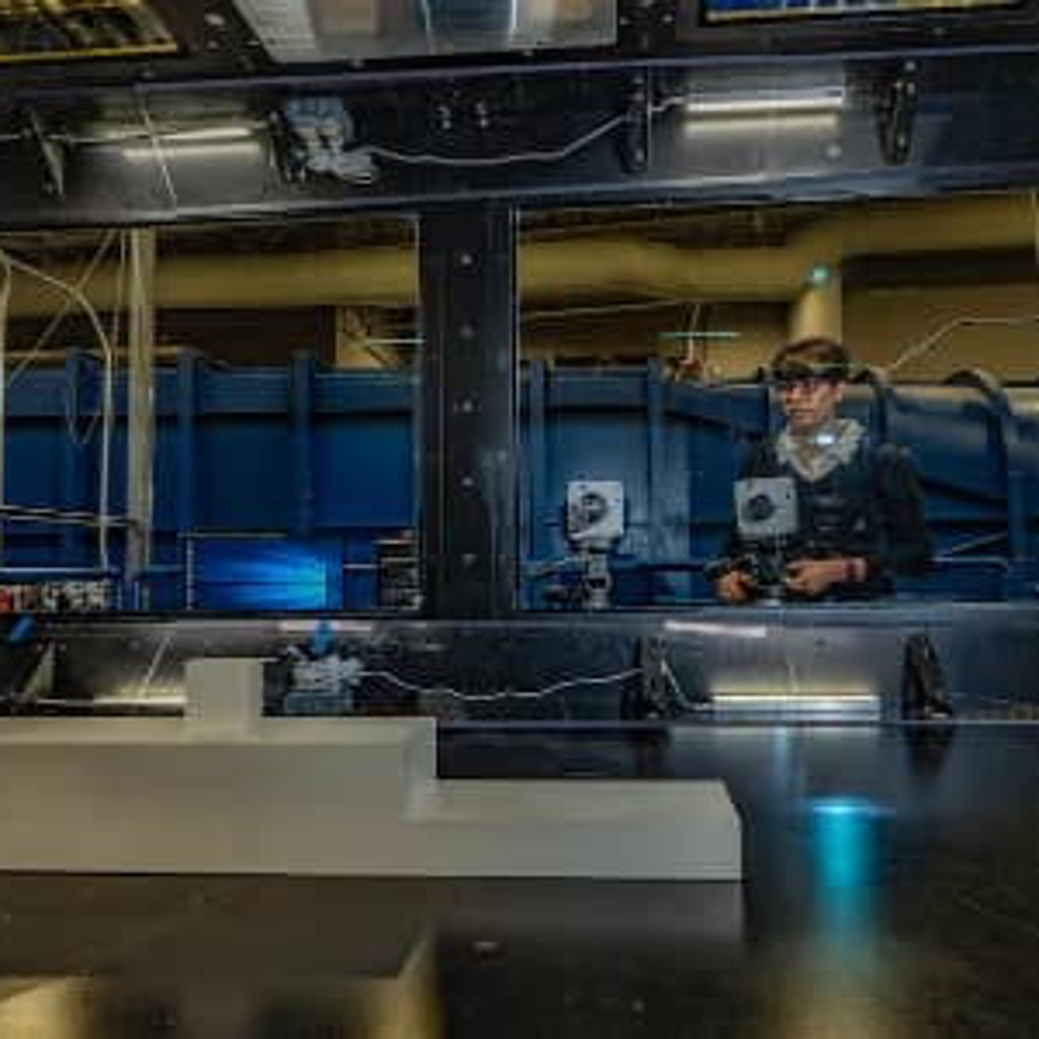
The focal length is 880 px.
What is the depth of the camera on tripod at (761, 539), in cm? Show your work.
Endpoints: (765, 476), (765, 603)
Physical size ~ 23.2 cm
Apparent size = 603 - 476 = 127 px
Depth = focal length * physical size / apparent size = 880 * 23.2 / 127 = 160.8 cm
